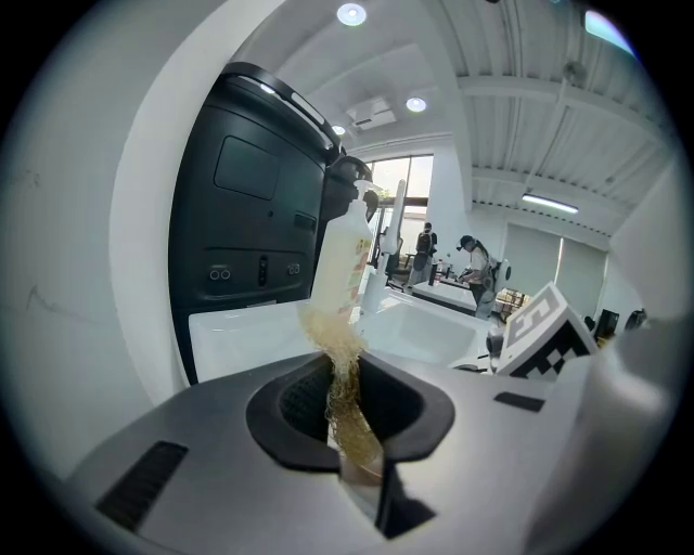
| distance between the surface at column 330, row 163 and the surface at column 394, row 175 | 585.6 cm. |
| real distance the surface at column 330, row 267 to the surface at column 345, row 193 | 67.8 cm. |
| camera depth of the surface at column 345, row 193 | 83.0 cm. |
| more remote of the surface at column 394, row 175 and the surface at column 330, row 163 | The surface at column 394, row 175. |
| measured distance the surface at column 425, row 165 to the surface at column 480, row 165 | 261.9 cm. |
